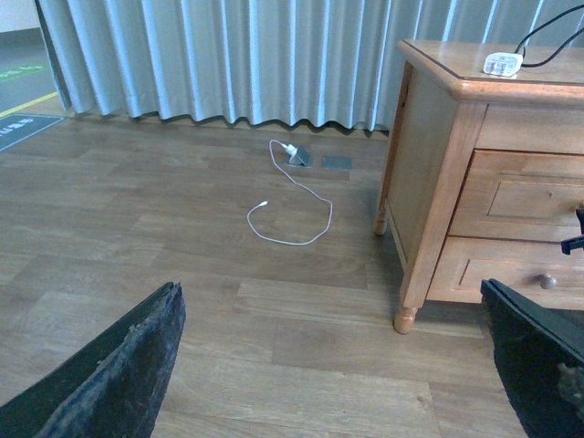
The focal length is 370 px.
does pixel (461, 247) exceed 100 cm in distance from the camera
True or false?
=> false
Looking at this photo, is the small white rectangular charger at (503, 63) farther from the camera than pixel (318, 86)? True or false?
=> false
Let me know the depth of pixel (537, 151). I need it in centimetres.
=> 51 cm
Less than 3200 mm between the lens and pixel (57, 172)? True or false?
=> true
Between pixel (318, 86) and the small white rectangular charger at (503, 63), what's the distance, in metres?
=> 1.27 m
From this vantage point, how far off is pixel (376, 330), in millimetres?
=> 769 mm
